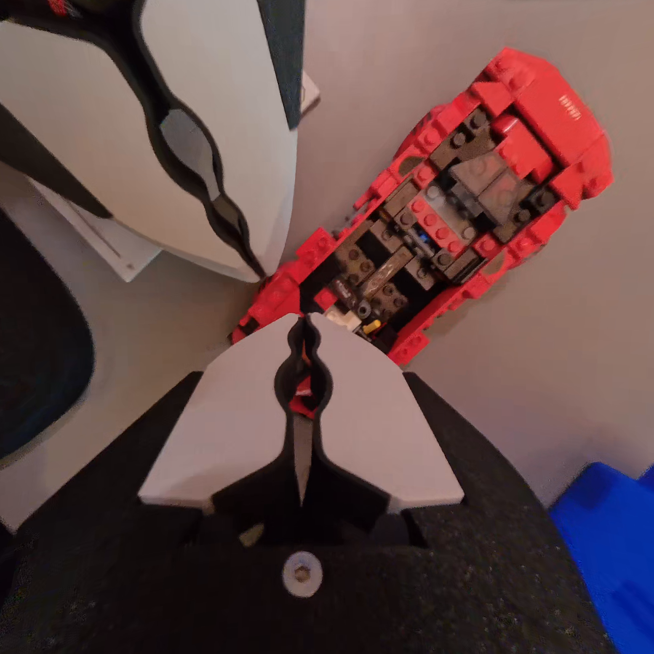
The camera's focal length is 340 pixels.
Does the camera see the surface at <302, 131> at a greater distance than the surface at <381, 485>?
yep
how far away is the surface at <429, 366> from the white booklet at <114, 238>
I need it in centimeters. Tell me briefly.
Looks like 16.9 centimeters.
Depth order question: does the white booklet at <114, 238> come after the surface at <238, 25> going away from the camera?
yep
